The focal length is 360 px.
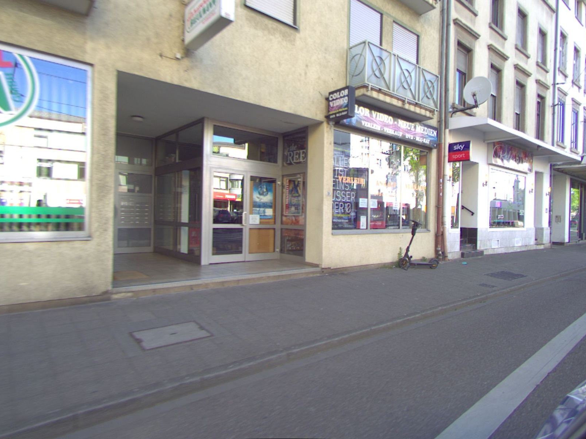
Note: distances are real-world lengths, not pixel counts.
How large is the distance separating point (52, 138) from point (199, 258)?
3561mm

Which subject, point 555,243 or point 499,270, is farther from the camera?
point 555,243

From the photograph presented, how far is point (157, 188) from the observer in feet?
32.3

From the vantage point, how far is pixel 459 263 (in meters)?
10.3

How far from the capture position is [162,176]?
383 inches

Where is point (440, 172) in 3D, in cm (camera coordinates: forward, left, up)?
(1065, -429, 131)

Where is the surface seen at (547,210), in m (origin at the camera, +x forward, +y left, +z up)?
(16.94, -11.73, 0.42)

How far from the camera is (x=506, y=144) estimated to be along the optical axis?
1336 cm

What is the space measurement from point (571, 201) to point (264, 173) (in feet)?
60.8

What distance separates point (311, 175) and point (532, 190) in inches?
485

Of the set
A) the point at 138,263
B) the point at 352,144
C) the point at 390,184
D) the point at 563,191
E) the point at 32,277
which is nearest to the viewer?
the point at 32,277

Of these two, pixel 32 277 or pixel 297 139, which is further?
pixel 297 139

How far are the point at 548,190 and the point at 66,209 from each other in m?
19.2

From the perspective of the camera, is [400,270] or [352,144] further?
[352,144]

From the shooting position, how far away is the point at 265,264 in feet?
26.0

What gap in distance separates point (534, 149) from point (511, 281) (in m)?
9.56

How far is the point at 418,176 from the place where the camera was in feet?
35.8

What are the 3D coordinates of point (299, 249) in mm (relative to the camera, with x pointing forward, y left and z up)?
(9352, -154, -738)

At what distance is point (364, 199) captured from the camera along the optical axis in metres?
8.80

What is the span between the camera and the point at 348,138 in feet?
30.8

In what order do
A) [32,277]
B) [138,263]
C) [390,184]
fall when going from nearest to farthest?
[32,277] < [138,263] < [390,184]

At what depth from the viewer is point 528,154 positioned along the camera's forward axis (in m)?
14.8

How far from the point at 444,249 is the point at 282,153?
5.74 metres
